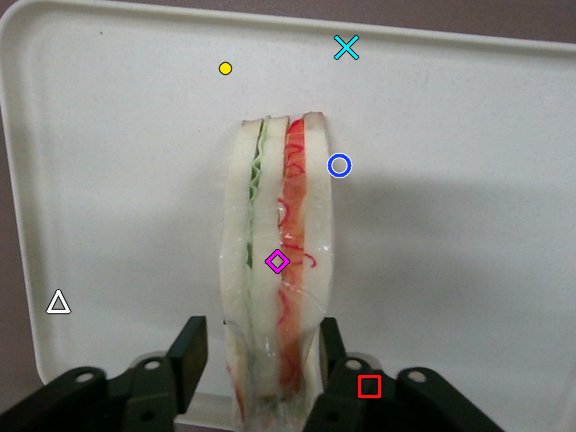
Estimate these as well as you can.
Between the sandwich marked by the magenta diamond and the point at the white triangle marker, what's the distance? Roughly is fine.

18 cm

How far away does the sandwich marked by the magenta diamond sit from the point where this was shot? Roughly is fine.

15 cm

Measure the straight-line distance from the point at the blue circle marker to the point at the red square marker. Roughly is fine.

13 cm

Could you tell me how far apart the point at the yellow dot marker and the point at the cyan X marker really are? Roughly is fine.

7 cm

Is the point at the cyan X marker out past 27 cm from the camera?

No

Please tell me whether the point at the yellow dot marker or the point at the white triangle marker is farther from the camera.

The point at the white triangle marker

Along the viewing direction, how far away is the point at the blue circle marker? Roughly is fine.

20 cm

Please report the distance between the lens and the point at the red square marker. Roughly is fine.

11 cm

